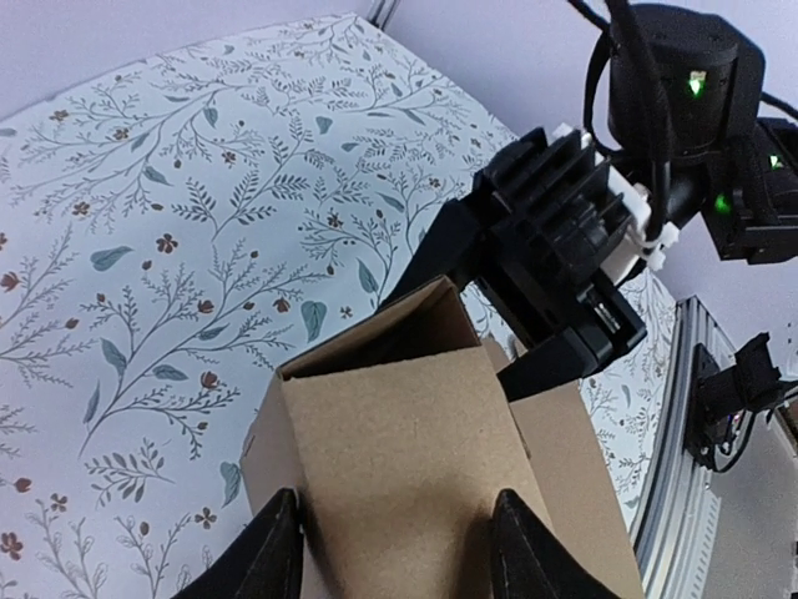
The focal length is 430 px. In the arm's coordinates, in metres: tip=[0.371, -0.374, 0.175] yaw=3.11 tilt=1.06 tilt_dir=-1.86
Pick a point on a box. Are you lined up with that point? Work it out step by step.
Box: pixel (392, 429)
Where the gripper would land if lowered straight down: (397, 513)
Gap right in the image: about -0.004 m
Gap up in the image: about 0.020 m
Image right, in the arm's axes = (cos(yaw), sin(yaw)) = (cos(3.11), sin(3.11)) = (-1.000, 0.032)
Image up, in the arm's axes = (-sin(yaw), cos(yaw)) = (-0.032, -1.000)
Move = gap right * image right + gap up * image up = -0.004 * (-1.000, 0.032) + 0.020 * (-0.032, -1.000) = (0.003, -0.020) m
New position = tip + move = (0.371, -0.374) + (0.003, -0.020) = (0.374, -0.394) m
Length of the move = sqrt(0.003^2 + (-0.020)^2) = 0.02022 m
Lined up (within 0.02 m)? 0.02022 >= 0.02, so no
